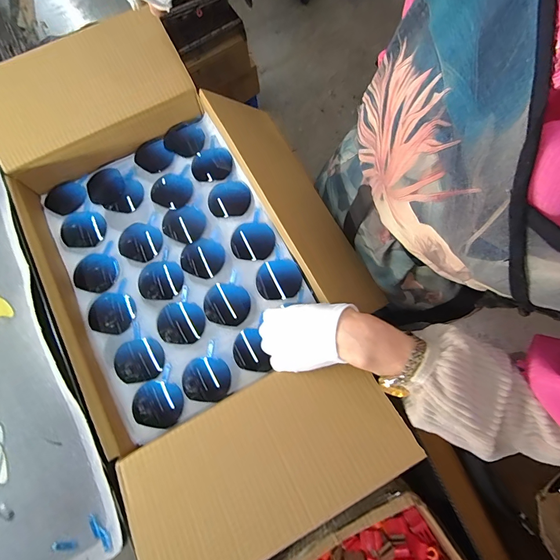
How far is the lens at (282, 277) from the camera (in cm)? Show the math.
Opposite edges: (255, 279), (303, 279)
Real size ≈ 6.6 cm
Size in pixels = 303 - 255 = 48 px
Focal length ≈ 330 px
Depth = focal length · real size / size in pixels = 330 · 6.6 / 48 = 45.4 cm
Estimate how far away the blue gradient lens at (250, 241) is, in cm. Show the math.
Opposite edges: (230, 241), (275, 241)
Real size ≈ 6.5 cm
Size in pixels = 275 - 230 = 45 px
Depth = focal length · real size / size in pixels = 330 · 6.5 / 45 = 47.7 cm
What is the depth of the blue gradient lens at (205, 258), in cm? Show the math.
Opposite edges: (180, 259), (225, 259)
Real size ≈ 6.5 cm
Size in pixels = 225 - 180 = 45 px
Depth = focal length · real size / size in pixels = 330 · 6.5 / 45 = 47.7 cm
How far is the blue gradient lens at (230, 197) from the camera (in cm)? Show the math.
Opposite edges: (208, 199), (251, 199)
Real size ≈ 6.5 cm
Size in pixels = 251 - 208 = 43 px
Depth = focal length · real size / size in pixels = 330 · 6.5 / 43 = 49.9 cm
